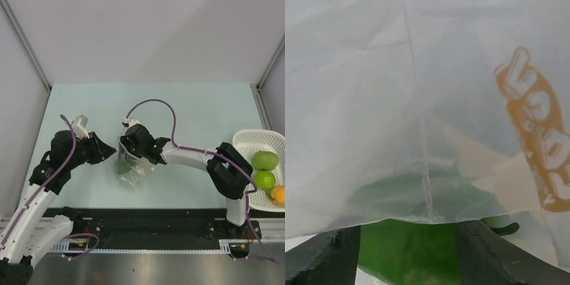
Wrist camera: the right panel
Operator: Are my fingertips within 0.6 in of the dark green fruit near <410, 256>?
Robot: No.
